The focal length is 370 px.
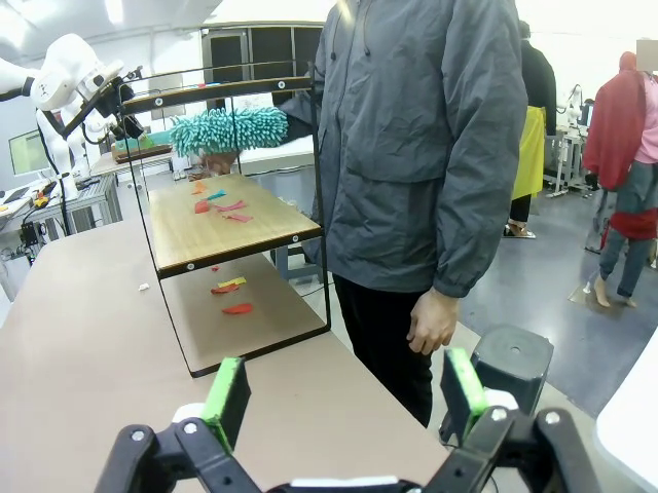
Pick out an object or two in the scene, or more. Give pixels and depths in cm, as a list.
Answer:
- person (421, 154): 53.6 cm

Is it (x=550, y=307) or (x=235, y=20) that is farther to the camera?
(x=235, y=20)

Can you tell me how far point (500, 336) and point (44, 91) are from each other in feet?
4.791

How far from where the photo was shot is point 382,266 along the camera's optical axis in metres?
0.651

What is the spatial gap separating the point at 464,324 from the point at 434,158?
1.493 metres

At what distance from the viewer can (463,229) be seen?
0.495 meters

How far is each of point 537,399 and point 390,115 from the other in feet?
3.463

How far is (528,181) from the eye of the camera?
251.1 centimetres

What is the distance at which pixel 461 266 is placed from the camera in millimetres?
513

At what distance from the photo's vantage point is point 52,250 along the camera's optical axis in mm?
878

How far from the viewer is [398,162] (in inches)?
21.74

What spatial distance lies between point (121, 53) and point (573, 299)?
22.605ft

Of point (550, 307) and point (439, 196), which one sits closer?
point (439, 196)

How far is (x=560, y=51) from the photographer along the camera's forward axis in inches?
171.47

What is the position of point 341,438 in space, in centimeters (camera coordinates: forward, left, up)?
(36.2, -1.4, -19.4)

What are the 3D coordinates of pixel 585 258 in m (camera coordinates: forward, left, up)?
(2.353, -1.954, -0.018)

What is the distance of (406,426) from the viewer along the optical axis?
1.212 ft

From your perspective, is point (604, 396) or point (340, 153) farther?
point (604, 396)
